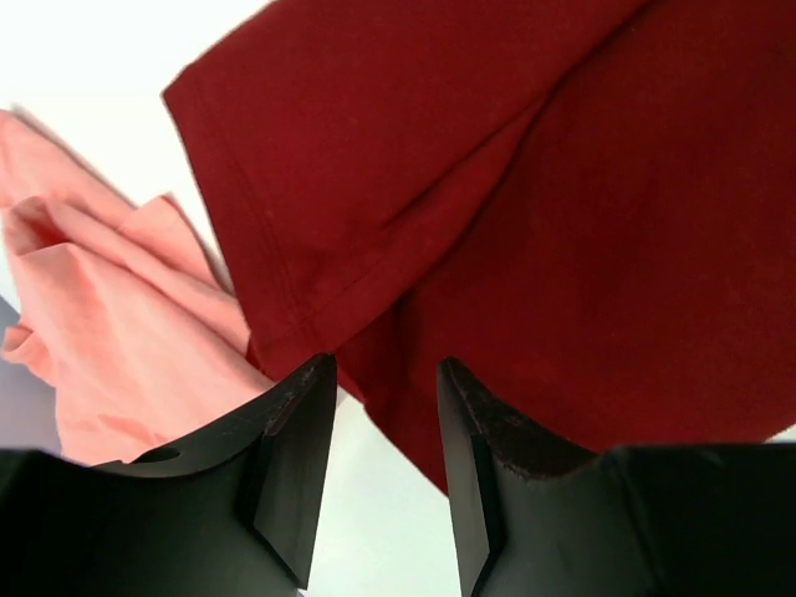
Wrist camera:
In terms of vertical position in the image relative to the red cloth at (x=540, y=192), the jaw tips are further down.
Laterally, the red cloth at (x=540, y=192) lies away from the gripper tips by 2.0 inches right.
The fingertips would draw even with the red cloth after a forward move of 1.7 inches.
